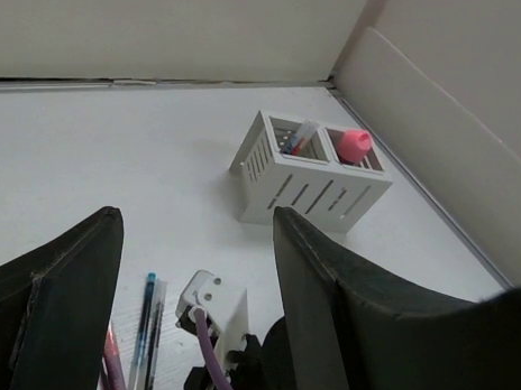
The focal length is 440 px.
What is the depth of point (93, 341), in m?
0.112
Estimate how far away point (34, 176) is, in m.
0.578
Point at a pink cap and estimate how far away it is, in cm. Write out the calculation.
Position in the image: (354, 146)
Opposite edges: (347, 160), (362, 130)
Span in pixels = sqrt((362 - 347)**2 + (160 - 130)**2) = 34 px
Physical span ~ 4.7 cm
Distance from the camera = focal length * physical span / span in pixels = 440 * 4.7 / 34 = 60.8 cm
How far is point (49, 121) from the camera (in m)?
0.657
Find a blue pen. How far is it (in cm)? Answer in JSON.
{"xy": [137, 361], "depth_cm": 45.5}
